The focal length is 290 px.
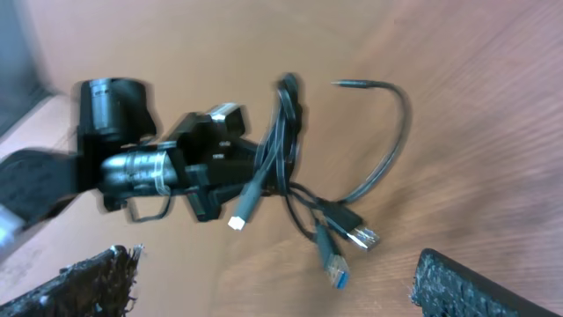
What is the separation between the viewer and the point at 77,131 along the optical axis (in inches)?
11.24

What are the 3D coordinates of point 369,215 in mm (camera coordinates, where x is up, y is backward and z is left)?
(-74, -365, -115)

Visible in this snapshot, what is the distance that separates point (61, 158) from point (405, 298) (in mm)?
350

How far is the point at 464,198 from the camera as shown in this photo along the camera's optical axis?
25.2 centimetres

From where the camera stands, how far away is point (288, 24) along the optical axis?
0.606 meters

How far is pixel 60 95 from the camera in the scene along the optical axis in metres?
1.018

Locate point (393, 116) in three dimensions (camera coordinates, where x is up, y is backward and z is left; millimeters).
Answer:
(56, -395, -159)

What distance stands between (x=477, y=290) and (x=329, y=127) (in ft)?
1.758

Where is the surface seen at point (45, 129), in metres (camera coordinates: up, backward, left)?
(0.097, -1.009, 0.834)

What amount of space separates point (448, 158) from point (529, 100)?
80 mm

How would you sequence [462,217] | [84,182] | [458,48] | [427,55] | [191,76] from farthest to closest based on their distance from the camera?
[191,76]
[427,55]
[458,48]
[84,182]
[462,217]

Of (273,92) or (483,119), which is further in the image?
(273,92)

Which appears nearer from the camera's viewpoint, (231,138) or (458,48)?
(231,138)

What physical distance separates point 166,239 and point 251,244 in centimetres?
37.8

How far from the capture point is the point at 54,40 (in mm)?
784

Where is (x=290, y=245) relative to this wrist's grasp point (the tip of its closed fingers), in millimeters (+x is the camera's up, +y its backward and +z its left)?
(-134, -454, -23)

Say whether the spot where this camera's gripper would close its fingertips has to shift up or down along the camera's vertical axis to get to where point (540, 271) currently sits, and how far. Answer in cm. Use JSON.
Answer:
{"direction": "down", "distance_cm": 4.0}

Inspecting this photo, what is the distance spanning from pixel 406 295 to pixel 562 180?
155 millimetres

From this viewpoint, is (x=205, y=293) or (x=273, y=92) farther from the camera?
(x=205, y=293)

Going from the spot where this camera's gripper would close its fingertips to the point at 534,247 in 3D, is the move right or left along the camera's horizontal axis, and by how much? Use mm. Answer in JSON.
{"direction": "right", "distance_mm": 173}

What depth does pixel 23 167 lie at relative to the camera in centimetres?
25.5

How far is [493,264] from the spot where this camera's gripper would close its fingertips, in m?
0.202

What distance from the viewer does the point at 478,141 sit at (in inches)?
10.20

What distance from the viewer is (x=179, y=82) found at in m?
0.811

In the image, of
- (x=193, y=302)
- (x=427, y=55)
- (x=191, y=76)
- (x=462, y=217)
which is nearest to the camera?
(x=462, y=217)

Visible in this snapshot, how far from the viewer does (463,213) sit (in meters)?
0.248

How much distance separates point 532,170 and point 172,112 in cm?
91.2
